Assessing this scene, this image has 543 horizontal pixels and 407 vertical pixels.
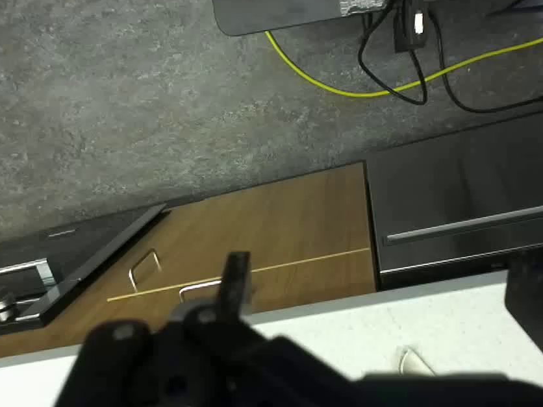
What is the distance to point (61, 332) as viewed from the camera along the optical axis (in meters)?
0.766

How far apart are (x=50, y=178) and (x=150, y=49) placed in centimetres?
58.5

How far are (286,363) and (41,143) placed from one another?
172.3 cm

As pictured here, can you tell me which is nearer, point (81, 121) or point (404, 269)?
point (404, 269)

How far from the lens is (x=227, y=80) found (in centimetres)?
142.1

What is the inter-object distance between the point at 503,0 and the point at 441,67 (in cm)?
20.8

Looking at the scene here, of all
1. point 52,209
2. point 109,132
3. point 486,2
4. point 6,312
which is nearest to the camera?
point 6,312

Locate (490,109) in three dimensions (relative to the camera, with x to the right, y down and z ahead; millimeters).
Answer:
(585, -252, 1257)

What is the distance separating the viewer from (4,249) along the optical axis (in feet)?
4.568

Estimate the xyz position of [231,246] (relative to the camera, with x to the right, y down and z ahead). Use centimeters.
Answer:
(-7.8, 8.5, 93.1)

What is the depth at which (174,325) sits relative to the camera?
121mm

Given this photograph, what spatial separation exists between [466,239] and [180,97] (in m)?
1.081

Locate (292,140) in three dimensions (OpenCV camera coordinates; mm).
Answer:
(64, -190, 1438)

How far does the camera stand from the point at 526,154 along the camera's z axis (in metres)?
0.864

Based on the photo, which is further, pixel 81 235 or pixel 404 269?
pixel 81 235

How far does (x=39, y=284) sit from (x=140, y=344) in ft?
3.269

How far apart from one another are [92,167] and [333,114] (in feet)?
2.688

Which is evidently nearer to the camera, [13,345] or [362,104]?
[13,345]

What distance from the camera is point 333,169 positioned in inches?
55.55

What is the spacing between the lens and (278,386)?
85mm

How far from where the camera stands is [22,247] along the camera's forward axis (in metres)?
1.358

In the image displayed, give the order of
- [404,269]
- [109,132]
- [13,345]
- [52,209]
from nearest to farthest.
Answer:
1. [404,269]
2. [13,345]
3. [109,132]
4. [52,209]

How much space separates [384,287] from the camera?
1.928 ft
